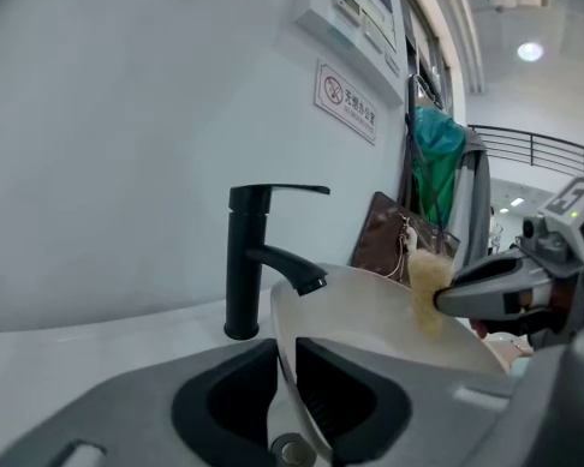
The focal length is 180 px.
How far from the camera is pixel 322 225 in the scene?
1.339 feet

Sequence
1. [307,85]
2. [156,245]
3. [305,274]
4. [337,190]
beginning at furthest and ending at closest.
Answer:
1. [337,190]
2. [307,85]
3. [156,245]
4. [305,274]

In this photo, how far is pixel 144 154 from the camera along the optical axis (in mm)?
176

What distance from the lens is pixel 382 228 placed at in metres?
0.494

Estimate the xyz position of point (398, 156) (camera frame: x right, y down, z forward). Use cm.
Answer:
(34.6, -25.8, 53.4)

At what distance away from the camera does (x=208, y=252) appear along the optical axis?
0.256 metres

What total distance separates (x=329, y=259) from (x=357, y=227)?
0.134 m

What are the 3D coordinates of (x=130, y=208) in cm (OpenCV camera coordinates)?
(-19.4, -3.5, 17.6)

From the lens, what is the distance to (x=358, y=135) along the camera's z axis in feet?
1.406

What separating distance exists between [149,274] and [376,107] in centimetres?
66.7

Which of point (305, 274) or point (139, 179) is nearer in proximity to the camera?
point (305, 274)

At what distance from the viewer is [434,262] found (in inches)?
5.68

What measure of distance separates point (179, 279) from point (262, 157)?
0.743 feet

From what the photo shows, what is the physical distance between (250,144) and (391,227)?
426mm

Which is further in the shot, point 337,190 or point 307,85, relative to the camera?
point 337,190

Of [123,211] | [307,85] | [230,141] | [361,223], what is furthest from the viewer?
[361,223]

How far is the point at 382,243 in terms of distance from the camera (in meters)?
0.482

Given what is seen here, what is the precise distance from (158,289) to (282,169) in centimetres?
27.5

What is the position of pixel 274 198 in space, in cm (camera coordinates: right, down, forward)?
(-3.0, -6.1, 31.5)

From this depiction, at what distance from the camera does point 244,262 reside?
17.2 centimetres

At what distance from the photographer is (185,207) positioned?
22.4cm

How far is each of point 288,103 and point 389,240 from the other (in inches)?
16.37

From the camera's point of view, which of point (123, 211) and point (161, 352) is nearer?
point (161, 352)
